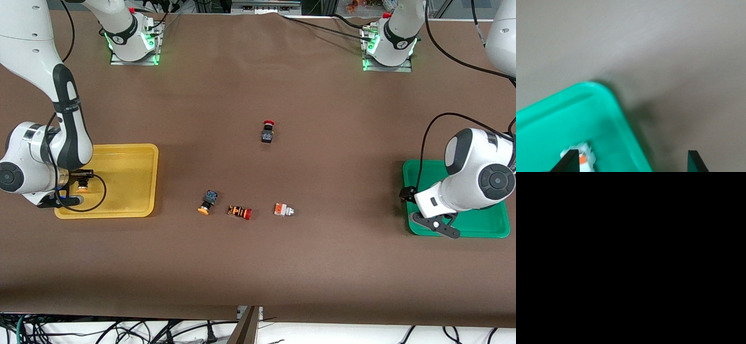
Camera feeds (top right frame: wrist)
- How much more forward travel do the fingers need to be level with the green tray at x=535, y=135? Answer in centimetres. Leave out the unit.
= 10.2
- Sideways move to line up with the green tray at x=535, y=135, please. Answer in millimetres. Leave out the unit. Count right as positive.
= -152
